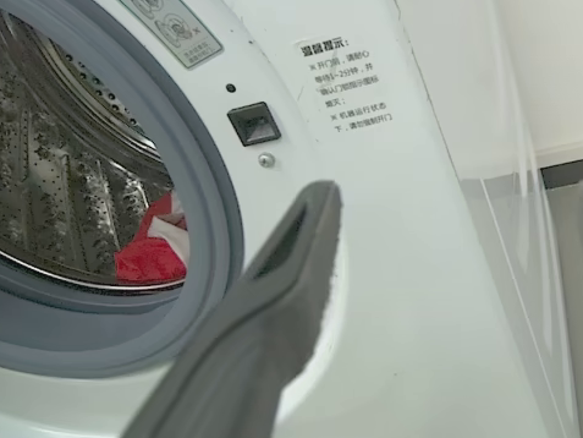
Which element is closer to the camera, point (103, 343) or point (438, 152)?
point (438, 152)

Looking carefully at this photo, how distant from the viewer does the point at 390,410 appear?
425 millimetres

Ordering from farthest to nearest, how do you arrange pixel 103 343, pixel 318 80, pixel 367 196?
pixel 103 343 → pixel 367 196 → pixel 318 80

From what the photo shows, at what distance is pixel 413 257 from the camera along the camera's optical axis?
1.099 feet

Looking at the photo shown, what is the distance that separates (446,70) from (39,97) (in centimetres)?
61.1

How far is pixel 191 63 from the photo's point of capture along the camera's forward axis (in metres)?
0.323

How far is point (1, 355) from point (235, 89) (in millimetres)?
327

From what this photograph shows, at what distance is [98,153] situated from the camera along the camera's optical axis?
83.0 cm

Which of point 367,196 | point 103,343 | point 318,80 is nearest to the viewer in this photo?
point 318,80

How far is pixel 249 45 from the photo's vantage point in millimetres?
306

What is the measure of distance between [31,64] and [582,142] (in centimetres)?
76.3

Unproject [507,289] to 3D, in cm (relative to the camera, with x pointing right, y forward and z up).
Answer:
(13.3, 36.4, -4.5)

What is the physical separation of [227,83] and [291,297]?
0.253m

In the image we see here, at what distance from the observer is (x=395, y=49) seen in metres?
0.264

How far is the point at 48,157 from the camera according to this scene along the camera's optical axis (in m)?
0.803

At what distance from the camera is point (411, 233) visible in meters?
0.325

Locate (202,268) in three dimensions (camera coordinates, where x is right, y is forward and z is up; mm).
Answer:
(-53, 408, -30)

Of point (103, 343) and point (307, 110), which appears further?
point (103, 343)

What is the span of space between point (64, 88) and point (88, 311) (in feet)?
1.180

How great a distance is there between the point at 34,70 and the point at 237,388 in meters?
0.793

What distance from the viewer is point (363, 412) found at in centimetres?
43.4

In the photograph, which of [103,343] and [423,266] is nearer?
[423,266]

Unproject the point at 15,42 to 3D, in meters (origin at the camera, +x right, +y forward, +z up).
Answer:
(-0.308, 0.764, 0.205)
